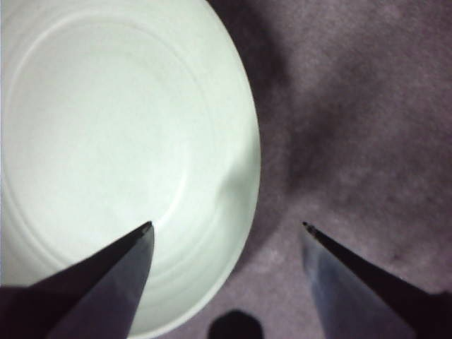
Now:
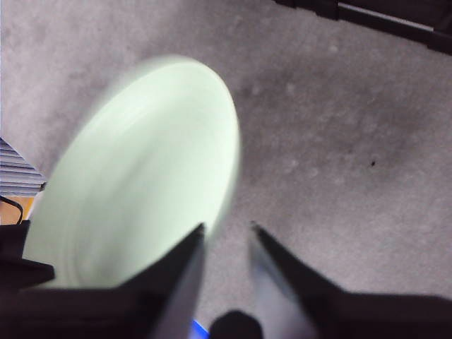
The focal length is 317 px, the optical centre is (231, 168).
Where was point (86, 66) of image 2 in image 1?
out of view
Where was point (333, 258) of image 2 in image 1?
out of view
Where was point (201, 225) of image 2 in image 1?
on the gripper
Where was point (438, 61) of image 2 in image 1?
out of view
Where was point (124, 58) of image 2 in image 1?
out of view
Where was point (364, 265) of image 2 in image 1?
out of view
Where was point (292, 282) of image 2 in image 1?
on the gripper
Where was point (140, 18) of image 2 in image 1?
out of view
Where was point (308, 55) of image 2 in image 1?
[329, 19]
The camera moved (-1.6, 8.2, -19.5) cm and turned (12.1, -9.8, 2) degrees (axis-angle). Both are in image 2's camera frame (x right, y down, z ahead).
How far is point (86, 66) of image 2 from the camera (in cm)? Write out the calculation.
In image 1: out of view, so can't triangulate
Estimated depth ≈ 49.5 cm
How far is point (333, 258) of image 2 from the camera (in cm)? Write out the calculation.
In image 1: out of view, so can't triangulate
Estimated depth ≈ 31.4 cm
